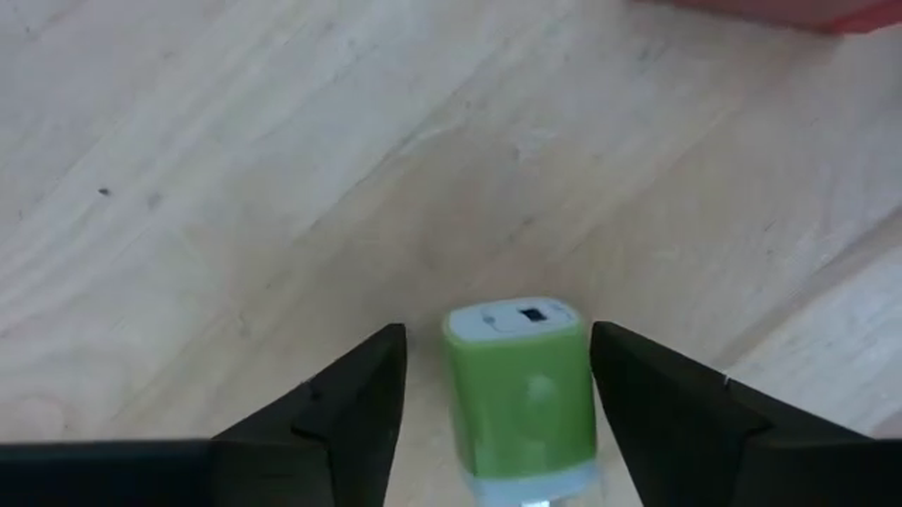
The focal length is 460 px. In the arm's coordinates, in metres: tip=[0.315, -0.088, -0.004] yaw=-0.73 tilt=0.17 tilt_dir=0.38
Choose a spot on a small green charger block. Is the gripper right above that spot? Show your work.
Small green charger block: at (515, 338)
Spot straight below the gripper: (497, 338)
Gap right in the image ~ -0.001 m
Gap up in the image ~ 0.009 m
Image right, in the arm's axes = (cos(yaw), sin(yaw)) = (cos(-0.73), sin(-0.73)) = (0.745, -0.667)
Image up, in the arm's axes = (-sin(yaw), cos(yaw)) = (0.667, 0.745)
Move = gap right * image right + gap up * image up = -0.001 * (0.745, -0.667) + 0.009 * (0.667, 0.745) = (0.005, 0.007) m
Target = tip + move = (0.315, -0.088) + (0.005, 0.007) = (0.320, -0.081) m
Distance to move = sqrt(0.005**2 + 0.007**2) = 0.009 m
Lined up (within 0.02 m)? 0.009 < 0.02, so yes
